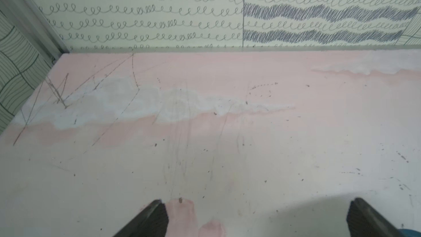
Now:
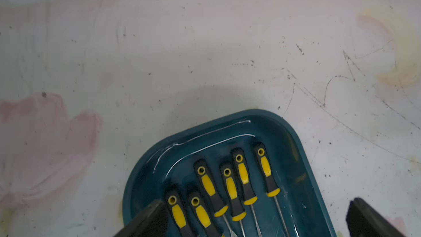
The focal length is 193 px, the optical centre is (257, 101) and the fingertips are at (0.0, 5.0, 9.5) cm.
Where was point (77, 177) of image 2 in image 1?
out of view
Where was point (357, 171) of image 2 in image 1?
out of view
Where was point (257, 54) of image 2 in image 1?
[361, 162]
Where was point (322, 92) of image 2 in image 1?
out of view
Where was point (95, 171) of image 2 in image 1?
out of view
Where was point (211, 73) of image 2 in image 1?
[321, 182]
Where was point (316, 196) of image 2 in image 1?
out of view
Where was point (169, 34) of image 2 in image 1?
[278, 143]
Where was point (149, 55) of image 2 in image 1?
[264, 162]
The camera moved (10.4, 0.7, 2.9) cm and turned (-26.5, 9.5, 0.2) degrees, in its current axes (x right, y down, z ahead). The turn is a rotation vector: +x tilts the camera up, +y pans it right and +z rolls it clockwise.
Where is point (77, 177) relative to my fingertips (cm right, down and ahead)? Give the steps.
In image 1: out of view, so can't triangulate
Depth by eye ≈ 20.5 cm
Right of the camera ≈ -19.2 cm
Down from the camera ≈ 7.6 cm
Offset = (right, down, depth) − fingertips = (-19.2, 7.6, 20.5) − (0.0, 5.0, 9.5) = (-19.2, 2.6, 11.0) cm
Between the fingers? no
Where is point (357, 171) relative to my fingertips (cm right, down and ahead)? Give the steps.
In image 1: out of view, so can't triangulate
Depth by eye ≈ 27.7 cm
Right of the camera ≈ 14.4 cm
Down from the camera ≈ 9.4 cm
Offset = (right, down, depth) − fingertips = (14.4, 9.4, 27.7) − (0.0, 5.0, 9.5) = (14.4, 4.4, 18.2) cm
Between the fingers? no
